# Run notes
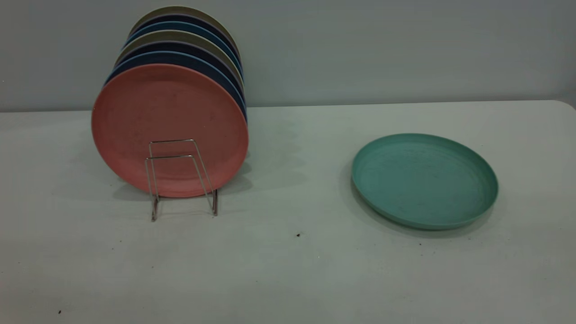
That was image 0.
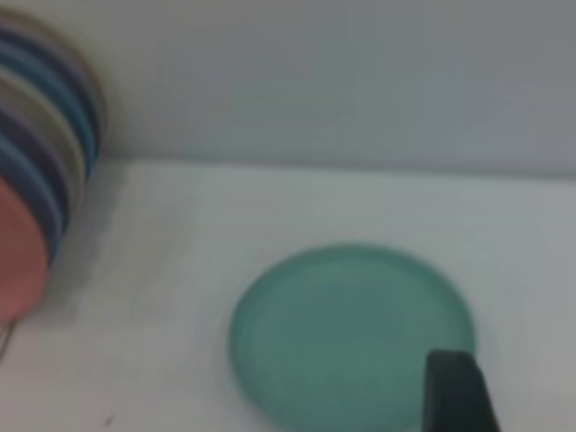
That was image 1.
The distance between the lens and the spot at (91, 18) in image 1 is 68.0 centimetres.
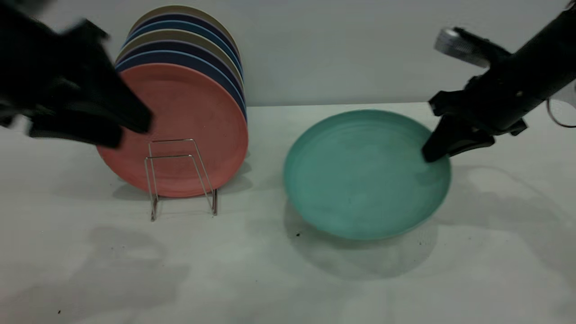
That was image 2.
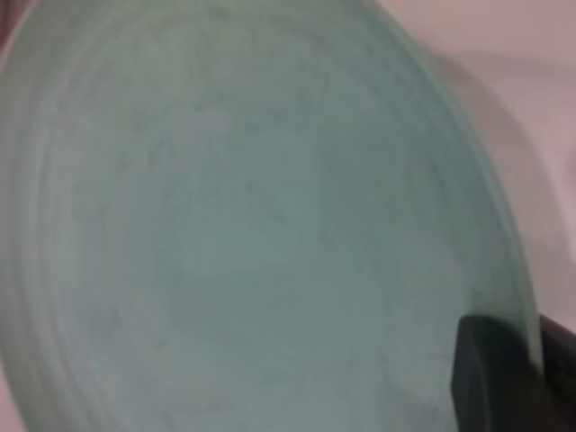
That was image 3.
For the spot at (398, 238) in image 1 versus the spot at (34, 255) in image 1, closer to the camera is the spot at (34, 255) in image 1.
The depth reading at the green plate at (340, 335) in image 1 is 60.0 centimetres.
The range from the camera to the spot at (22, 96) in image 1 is 60.3 centimetres.
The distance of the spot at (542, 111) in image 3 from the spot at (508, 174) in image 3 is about 2.3 centimetres.
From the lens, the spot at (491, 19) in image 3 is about 19.3 centimetres away.
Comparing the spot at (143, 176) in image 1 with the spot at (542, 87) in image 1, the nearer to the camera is the spot at (542, 87) in image 1.
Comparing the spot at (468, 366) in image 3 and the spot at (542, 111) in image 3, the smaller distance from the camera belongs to the spot at (468, 366) in image 3.
